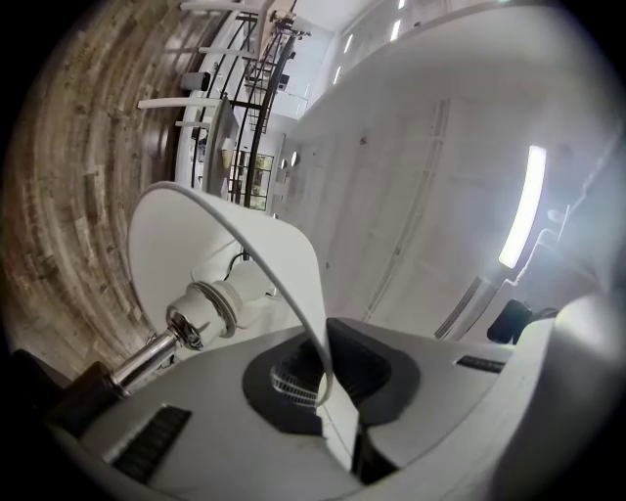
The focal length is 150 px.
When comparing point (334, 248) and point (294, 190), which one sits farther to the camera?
point (294, 190)

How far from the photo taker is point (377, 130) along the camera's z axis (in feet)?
8.106

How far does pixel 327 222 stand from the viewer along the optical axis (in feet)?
13.224

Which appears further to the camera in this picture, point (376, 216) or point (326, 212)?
point (326, 212)

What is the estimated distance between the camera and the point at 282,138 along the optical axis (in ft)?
18.461

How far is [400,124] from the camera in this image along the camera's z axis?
2070mm

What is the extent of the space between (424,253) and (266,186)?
701.9 cm

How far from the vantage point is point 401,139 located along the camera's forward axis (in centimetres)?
212.3

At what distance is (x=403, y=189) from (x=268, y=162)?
6288 millimetres

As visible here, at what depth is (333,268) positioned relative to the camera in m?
3.909

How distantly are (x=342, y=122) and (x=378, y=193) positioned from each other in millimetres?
2362

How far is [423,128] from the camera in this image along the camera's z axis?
1.764m

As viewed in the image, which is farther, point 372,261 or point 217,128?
point 372,261

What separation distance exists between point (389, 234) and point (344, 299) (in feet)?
6.528

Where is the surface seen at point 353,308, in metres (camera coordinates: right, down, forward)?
(0.876, 1.458, 3.382)

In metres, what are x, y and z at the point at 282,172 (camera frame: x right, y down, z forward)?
(-1.591, -3.439, 6.136)

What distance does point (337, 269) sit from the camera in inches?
148.09
